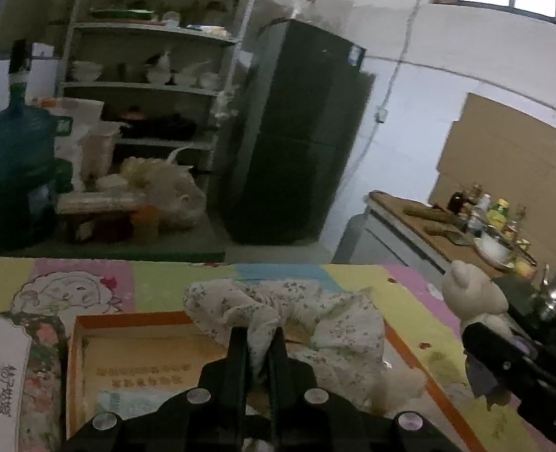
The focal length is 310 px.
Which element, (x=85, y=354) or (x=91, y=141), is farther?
(x=91, y=141)

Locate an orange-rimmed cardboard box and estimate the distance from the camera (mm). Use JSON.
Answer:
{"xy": [123, 348], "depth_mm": 212}

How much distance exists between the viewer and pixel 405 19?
154.7 cm

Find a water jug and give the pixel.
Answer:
[15, 160]

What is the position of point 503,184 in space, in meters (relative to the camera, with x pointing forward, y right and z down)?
(1.097, 1.030, -0.219)

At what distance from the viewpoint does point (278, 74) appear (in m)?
1.567

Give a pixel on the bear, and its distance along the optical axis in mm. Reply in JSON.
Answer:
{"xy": [472, 293], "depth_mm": 157}

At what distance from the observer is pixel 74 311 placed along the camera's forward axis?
232 millimetres

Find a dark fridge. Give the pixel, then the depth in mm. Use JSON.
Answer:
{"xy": [301, 135], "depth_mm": 1828}

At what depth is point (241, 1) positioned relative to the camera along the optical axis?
5.240 feet

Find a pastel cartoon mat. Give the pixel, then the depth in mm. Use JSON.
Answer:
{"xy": [74, 288], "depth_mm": 255}

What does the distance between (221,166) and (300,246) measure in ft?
2.665

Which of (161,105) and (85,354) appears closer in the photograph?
(85,354)

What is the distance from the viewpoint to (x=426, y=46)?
1.447m

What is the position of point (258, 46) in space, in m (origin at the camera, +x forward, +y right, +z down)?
(1.784, -0.108, -1.208)

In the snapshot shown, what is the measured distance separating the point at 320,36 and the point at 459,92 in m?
0.824

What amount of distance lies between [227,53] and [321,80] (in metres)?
0.600

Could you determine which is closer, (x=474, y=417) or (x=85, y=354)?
(x=85, y=354)

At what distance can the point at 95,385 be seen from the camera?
6.84 inches

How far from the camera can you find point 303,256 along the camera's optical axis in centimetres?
214.4

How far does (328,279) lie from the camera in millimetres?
408

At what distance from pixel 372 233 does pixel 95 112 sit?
3.881 ft

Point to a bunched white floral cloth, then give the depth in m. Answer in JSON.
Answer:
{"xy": [311, 318], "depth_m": 0.135}
